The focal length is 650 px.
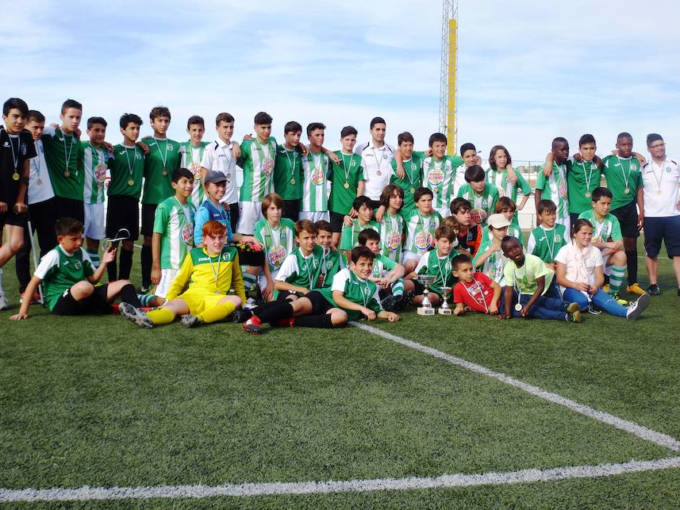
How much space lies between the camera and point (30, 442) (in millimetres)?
3031

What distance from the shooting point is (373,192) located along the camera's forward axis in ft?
28.2

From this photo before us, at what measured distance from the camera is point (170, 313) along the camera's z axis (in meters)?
5.87

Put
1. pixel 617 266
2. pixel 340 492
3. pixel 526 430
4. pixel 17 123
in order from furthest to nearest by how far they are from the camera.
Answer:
1. pixel 617 266
2. pixel 17 123
3. pixel 526 430
4. pixel 340 492

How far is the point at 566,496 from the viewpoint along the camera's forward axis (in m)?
2.53

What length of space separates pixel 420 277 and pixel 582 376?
108 inches

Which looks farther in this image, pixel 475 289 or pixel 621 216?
pixel 621 216

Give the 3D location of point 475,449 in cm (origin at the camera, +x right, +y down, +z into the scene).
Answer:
(63, 90, 299)

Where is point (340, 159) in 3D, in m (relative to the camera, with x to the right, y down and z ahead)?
(0.00, -1.27, 8.53)

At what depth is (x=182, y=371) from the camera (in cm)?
430

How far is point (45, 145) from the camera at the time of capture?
701cm

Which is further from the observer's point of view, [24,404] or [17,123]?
[17,123]

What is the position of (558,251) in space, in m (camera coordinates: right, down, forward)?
(2.58, -0.04, 7.62)

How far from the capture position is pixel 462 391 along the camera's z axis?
3908 mm

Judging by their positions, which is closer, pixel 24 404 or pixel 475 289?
pixel 24 404

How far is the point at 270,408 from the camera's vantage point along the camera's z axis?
3.57 metres

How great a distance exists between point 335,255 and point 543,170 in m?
3.40

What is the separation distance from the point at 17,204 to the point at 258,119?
2.92m

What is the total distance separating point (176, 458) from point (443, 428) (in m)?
1.31

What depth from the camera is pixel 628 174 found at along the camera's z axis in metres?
8.69

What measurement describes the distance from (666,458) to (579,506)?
720mm

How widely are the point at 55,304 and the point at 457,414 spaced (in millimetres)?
4367

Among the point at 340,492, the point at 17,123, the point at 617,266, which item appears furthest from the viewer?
the point at 617,266
